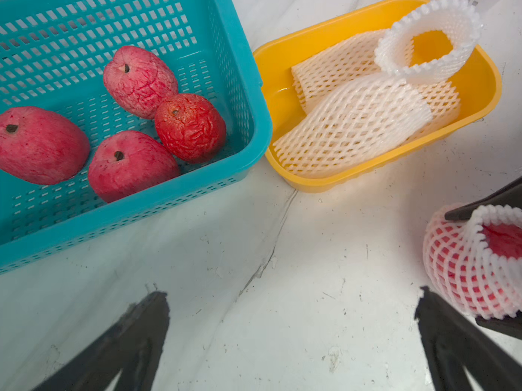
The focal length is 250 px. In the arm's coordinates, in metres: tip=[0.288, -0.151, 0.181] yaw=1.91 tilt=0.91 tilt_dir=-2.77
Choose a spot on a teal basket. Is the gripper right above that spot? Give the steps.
Teal basket: pixel (29, 46)
Where the gripper would land: (305, 298)
Error right in the image ≈ -0.307 m
Error up in the image ≈ 0.242 m
Image right, in the arm's axes = (cos(yaw), sin(yaw)) = (cos(1.91), sin(1.91)) = (-0.333, 0.943)
Image up, in the arm's axes = (-sin(yaw), cos(yaw)) = (-0.943, -0.333)
Move = error right × image right + error up × image up = -0.307 × (-0.333, 0.943) + 0.242 × (-0.943, -0.333) = (-0.126, -0.370) m
Target = tip + move = (0.288, -0.151) + (-0.126, -0.370) = (0.162, -0.521) m
Distance to move = √((-0.126)² + (-0.370)²) = 0.391 m
Lined up (within 0.02 m)? 0.391 ≥ 0.02, so no
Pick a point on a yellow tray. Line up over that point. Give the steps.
Yellow tray: pixel (478, 82)
Where the gripper would land: (305, 298)
Error right in the image ≈ 0.185 m
Error up in the image ≈ 0.189 m
Image right, in the arm's axes = (cos(yaw), sin(yaw)) = (cos(1.91), sin(1.91)) = (-0.333, 0.943)
Image up, in the arm's axes = (-sin(yaw), cos(yaw)) = (-0.943, -0.333)
Move = error right × image right + error up × image up = 0.185 × (-0.333, 0.943) + 0.189 × (-0.943, -0.333) = (-0.240, 0.112) m
Target = tip + move = (0.288, -0.151) + (-0.240, 0.112) = (0.048, -0.039) m
Distance to move = √((-0.240)² + 0.112²) = 0.265 m
Lined up before the move (within 0.02 m)? 0.265 ≥ 0.02, so no
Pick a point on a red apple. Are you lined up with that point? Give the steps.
Red apple: pixel (37, 146)
Where the gripper would land: (305, 298)
Error right in the image ≈ -0.255 m
Error up in the image ≈ 0.125 m
Image right, in the arm's axes = (cos(yaw), sin(yaw)) = (cos(1.91), sin(1.91)) = (-0.333, 0.943)
Image up, in the arm's axes = (-sin(yaw), cos(yaw)) = (-0.943, -0.333)
Move = error right × image right + error up × image up = -0.255 × (-0.333, 0.943) + 0.125 × (-0.943, -0.333) = (-0.033, -0.282) m
Target = tip + move = (0.288, -0.151) + (-0.033, -0.282) = (0.255, -0.433) m
Distance to move = √((-0.033)² + (-0.282)²) = 0.284 m
Lined up (within 0.02 m)? 0.284 ≥ 0.02, so no
